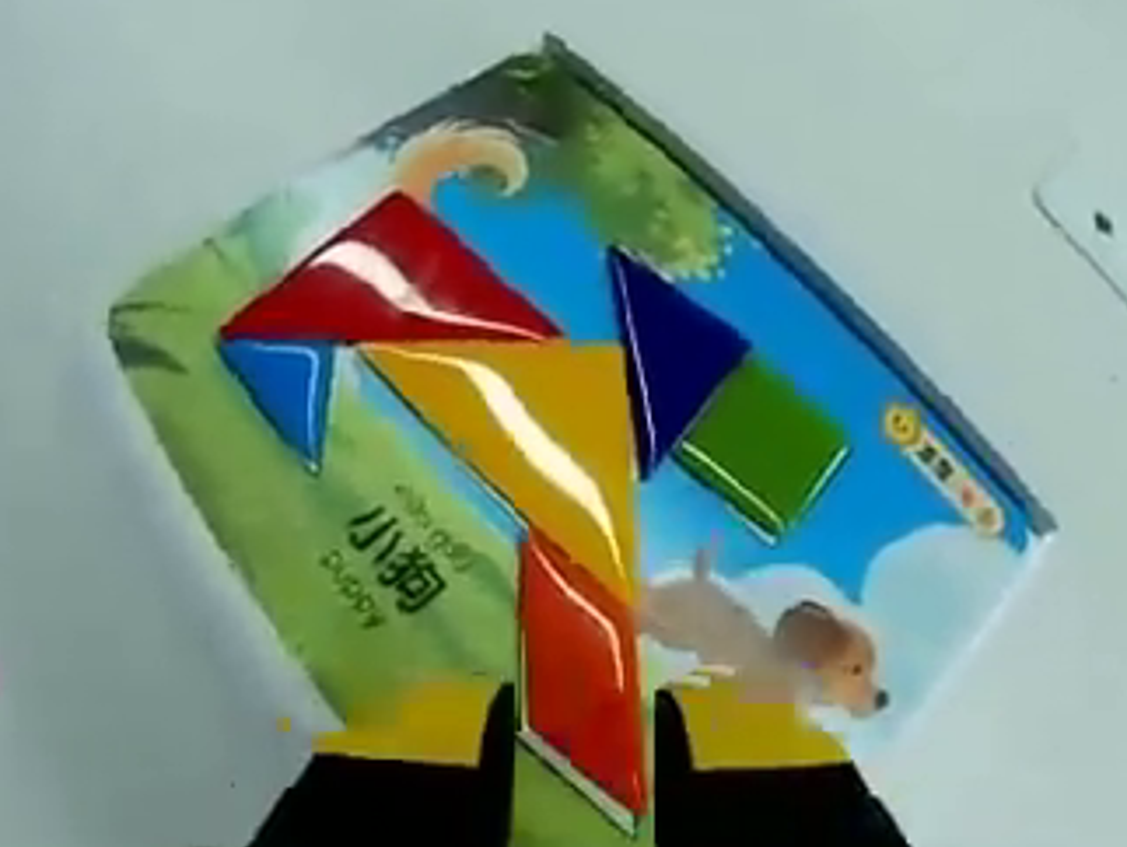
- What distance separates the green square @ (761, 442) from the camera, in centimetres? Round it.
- 17 cm
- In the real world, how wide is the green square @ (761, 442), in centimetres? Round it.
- 3 cm
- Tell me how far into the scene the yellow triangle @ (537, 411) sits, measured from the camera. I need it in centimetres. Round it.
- 16 cm
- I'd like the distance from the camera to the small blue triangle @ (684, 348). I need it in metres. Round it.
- 0.17 m
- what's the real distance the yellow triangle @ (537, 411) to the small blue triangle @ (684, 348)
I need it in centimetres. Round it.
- 4 cm
